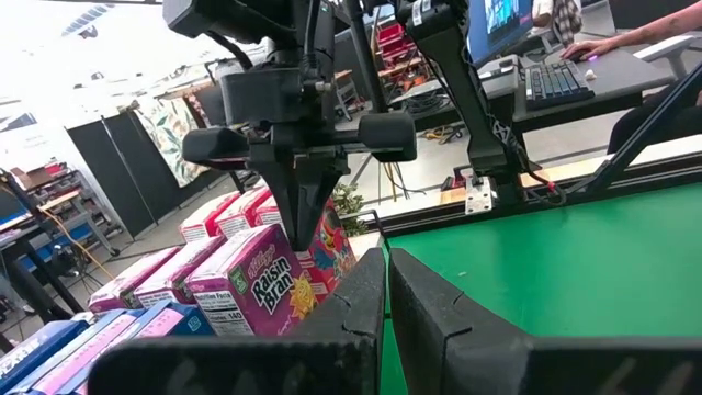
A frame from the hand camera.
What's the depth of the spot at pixel <52, 306> in this frame? Roughly is fine.
303 centimetres
What's the depth of the spot at pixel <70, 191> in this frame? Roughly is fine.
423 centimetres
What's the depth of the spot at pixel <293, 235> in this frame? Roughly is fine.
28 centimetres
What's the depth of the spot at pixel <237, 282> in this frame? Roughly is fine.
24 centimetres
What's the depth of the spot at pixel <303, 284> in this frame? Roughly is fine.
30 centimetres
What's the depth of the spot at pixel <487, 90> in this frame? Roughly is fine.
102 centimetres
The spot at pixel <109, 35> — depth? Roughly is fine.
454 centimetres
Distance, the spot at pixel <52, 306> to the spot at pixel <70, 191>? Roughly is fine.
177 centimetres
